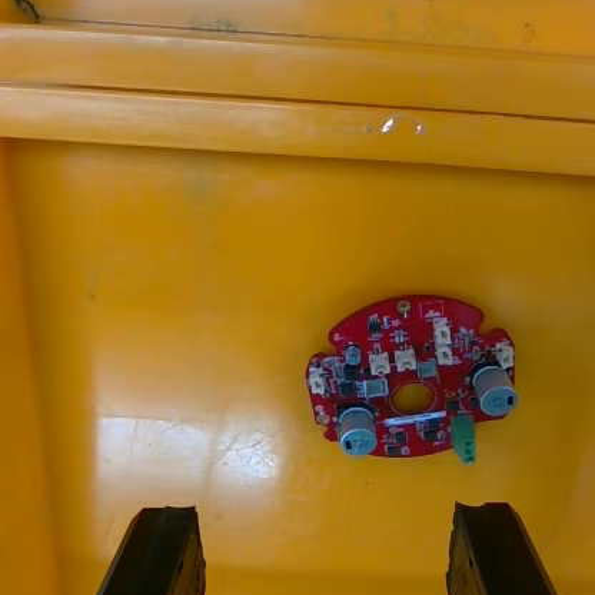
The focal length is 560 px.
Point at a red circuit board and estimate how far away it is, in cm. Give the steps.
Pixel: (444, 343)
Endpoints: (308, 382), (513, 369)
Apparent size = sqrt((513 - 308)^2 + (382 - 369)^2) = 205 px
Real size: about 9.0 cm
Depth = focal length * real size / apparent size = 560 * 9.0 / 205 = 24.6 cm
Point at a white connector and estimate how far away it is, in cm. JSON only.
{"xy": [378, 365], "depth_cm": 24.5}
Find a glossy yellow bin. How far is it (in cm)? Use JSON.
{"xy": [200, 82], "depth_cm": 15.7}
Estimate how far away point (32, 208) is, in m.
0.23
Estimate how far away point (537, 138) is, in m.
0.16
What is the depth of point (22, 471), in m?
0.26
